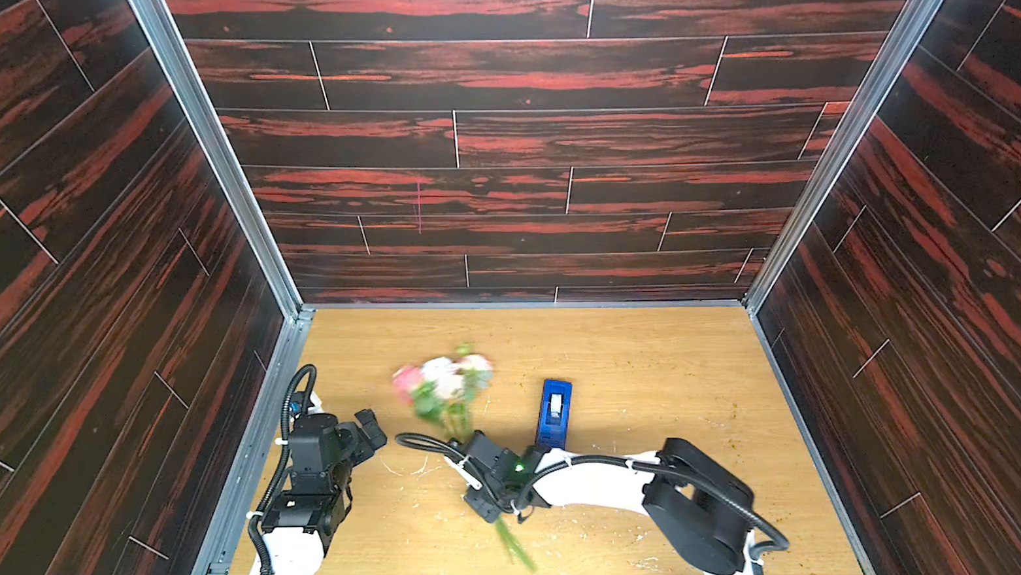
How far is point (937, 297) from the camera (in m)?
0.72
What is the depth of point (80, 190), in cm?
63.4
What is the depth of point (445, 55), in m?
0.79
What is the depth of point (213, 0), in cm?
73.6
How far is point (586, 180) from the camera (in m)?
0.96
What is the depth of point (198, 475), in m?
0.89
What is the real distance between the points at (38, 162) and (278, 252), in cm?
54.1
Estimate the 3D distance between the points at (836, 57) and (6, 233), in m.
1.21
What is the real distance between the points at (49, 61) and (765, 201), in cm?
119.2
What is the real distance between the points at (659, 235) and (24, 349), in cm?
108.5
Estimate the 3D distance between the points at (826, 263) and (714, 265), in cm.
24.0
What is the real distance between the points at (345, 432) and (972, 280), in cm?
93.0
